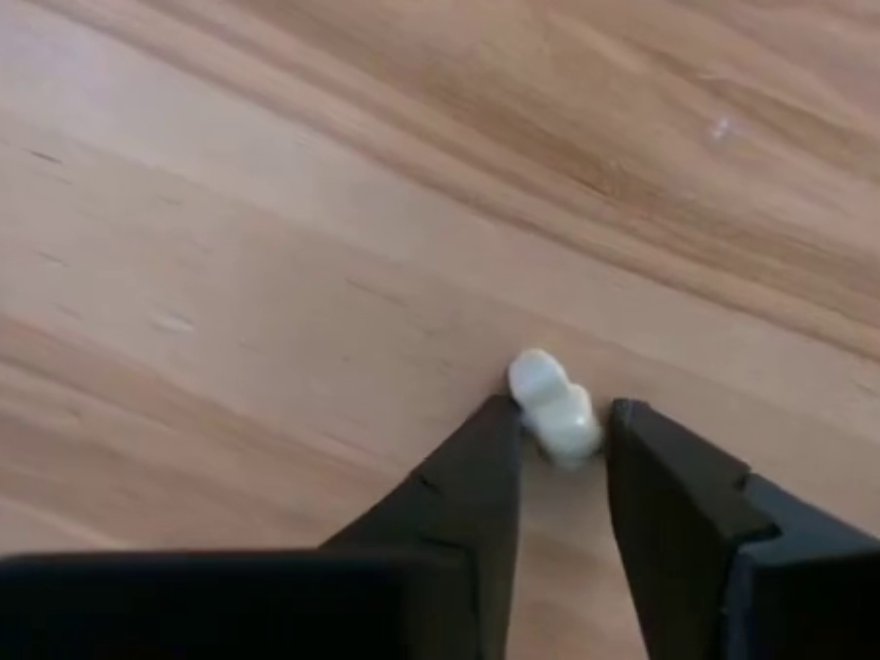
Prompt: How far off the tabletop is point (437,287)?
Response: about 0.0 cm

